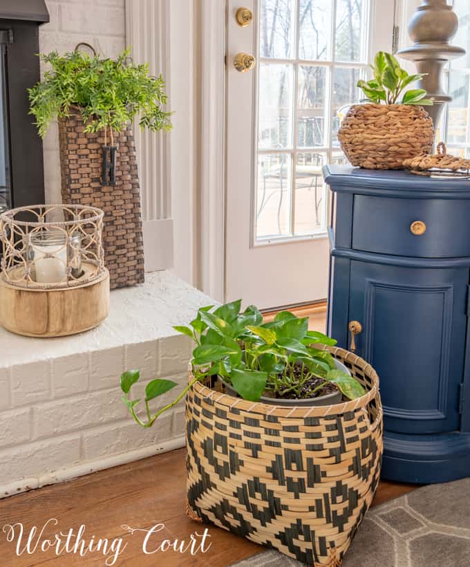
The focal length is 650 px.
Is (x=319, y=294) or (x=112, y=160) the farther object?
(x=319, y=294)

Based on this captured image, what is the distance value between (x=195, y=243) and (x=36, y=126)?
84 centimetres

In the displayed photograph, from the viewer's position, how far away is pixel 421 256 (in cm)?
144

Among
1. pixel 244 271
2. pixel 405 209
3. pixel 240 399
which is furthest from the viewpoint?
pixel 244 271

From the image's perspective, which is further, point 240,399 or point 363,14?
point 363,14

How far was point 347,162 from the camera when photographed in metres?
2.67

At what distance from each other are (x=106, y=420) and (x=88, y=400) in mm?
75

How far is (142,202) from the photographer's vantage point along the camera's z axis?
6.77 feet

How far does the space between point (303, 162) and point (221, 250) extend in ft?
1.74

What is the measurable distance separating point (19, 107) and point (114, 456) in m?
0.97

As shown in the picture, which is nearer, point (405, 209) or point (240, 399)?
point (240, 399)

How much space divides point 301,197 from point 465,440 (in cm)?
142

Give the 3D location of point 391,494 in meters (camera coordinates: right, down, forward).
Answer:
(0.35, 0.47, 1.47)

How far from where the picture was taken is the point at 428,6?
1776mm

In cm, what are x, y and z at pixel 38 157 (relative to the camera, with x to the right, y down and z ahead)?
(-55, -36, 184)

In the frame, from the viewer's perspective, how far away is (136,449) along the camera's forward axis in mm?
1595

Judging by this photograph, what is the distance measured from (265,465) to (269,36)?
1826mm

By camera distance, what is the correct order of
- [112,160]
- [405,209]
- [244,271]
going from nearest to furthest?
[405,209] < [112,160] < [244,271]

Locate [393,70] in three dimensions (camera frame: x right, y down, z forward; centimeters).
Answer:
(38, -51, 158)

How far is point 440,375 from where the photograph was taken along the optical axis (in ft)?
4.91

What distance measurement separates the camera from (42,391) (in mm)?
1427

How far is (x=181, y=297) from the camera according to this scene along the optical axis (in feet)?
6.06

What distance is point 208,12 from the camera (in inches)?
90.0
